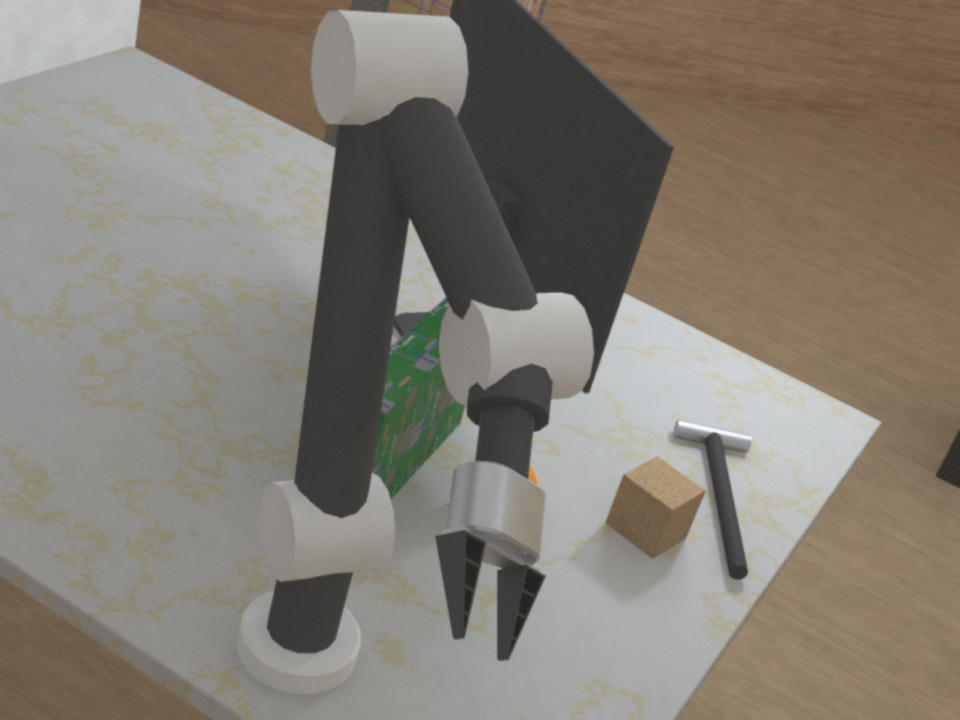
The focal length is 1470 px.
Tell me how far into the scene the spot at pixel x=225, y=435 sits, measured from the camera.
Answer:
188 centimetres
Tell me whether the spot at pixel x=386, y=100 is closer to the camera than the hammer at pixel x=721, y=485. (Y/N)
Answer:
Y
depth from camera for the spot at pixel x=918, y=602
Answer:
318 centimetres
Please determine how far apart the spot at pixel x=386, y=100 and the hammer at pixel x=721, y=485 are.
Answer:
93 centimetres
